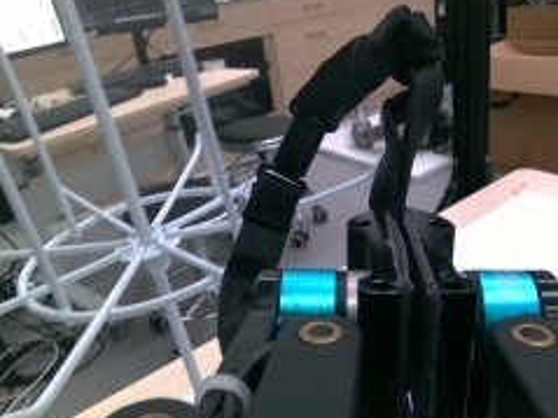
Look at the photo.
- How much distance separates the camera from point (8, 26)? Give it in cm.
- About 150.0 centimeters.
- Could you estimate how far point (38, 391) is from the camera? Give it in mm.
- I'd estimate 1397 millimeters.
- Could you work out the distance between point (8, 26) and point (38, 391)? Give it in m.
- I get 0.984 meters.
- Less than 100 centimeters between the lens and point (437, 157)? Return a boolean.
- False
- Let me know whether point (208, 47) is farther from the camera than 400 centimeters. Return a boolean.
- False
